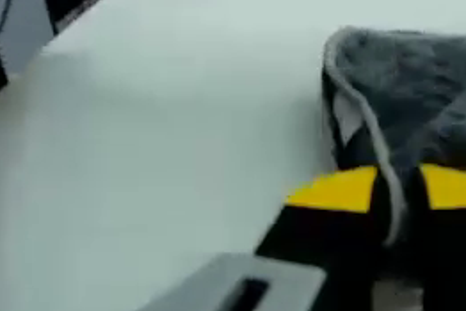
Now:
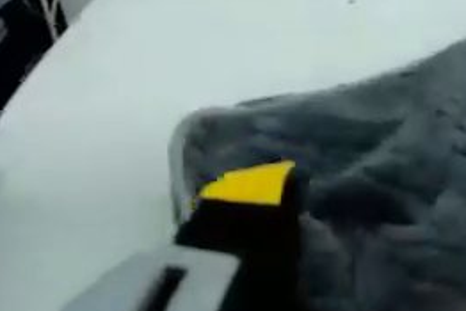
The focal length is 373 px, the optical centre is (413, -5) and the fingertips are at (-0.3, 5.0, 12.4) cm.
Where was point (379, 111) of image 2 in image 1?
out of view
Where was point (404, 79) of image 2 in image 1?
out of view
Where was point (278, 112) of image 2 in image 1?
[430, 43]
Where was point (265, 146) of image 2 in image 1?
[418, 67]
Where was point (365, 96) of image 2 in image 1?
out of view
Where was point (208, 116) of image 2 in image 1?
[362, 34]
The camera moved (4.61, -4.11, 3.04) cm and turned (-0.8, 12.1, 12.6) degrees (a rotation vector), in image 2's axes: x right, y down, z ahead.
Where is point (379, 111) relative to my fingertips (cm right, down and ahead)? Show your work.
Same point in image 1: out of view, so can't triangulate
Estimated depth ≈ 20.4 cm
Right of the camera ≈ -1.9 cm
Down from the camera ≈ 6.5 cm
From the fingertips = (right, down, depth) - fingertips = (-1.9, 6.5, 20.4) - (-0.3, 5.0, 12.4) = (-1.6, 1.5, 8.0) cm
Would closing now pinch that exact spot? no
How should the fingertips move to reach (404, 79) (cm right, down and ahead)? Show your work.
Same point in image 1: out of view, so can't triangulate
Estimated depth ≈ 23.1 cm
Right of the camera = (x - centre x) · depth / focal length = (404 - 413) · 23.1 / 373 = -0.6 cm
Down from the camera = (y - centre y) · depth / focal length = (79 - (-5)) · 23.1 / 373 = 5.2 cm
From the fingertips = (right, down, depth) - fingertips = (-0.6, 5.2, 23.1) - (-0.3, 5.0, 12.4) = (-0.3, 0.2, 10.7) cm
Would closing now pinch that exact spot? no
